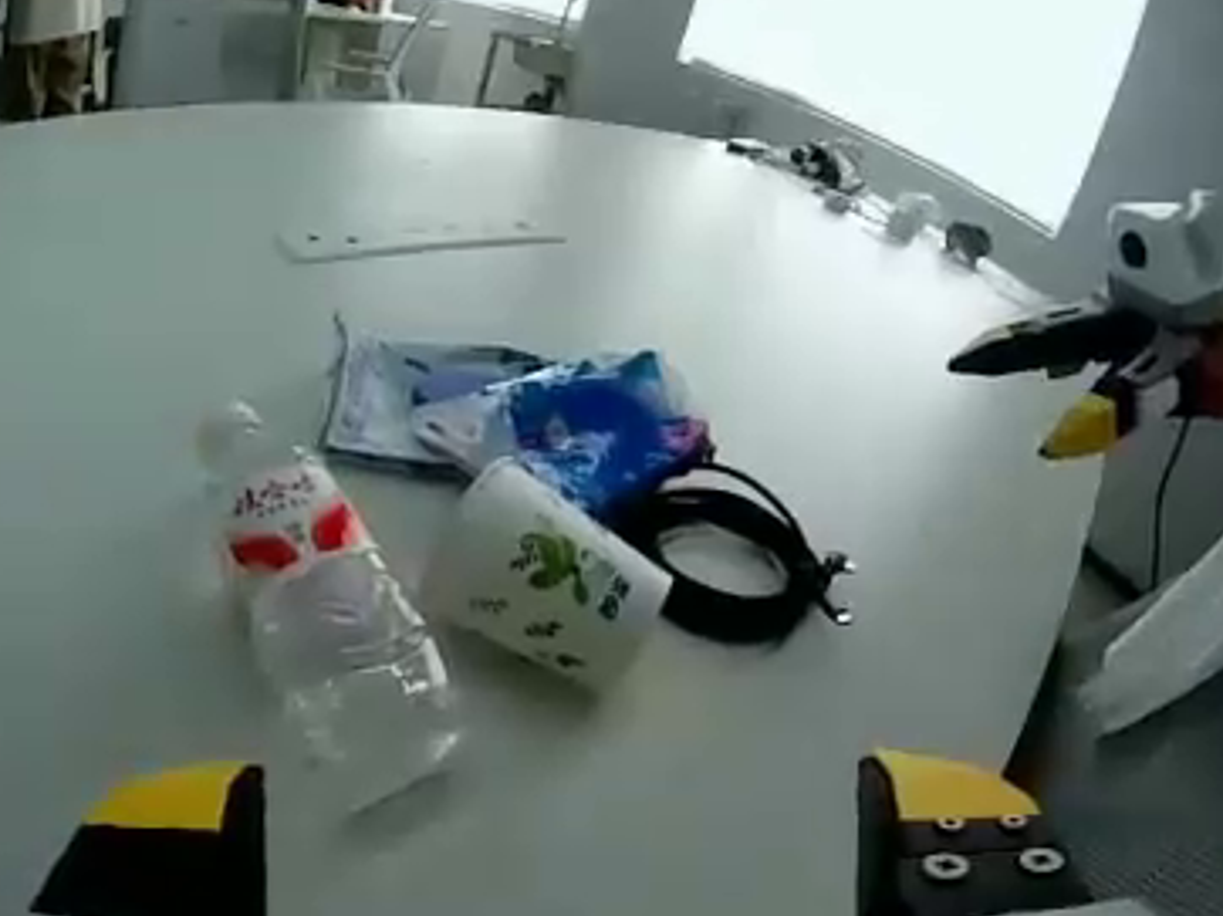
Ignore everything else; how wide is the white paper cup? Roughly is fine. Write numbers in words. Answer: Eight centimetres.
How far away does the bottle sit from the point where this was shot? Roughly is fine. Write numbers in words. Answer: Twenty-one centimetres.
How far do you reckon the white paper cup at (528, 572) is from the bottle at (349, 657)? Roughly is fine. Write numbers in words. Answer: Seven centimetres.
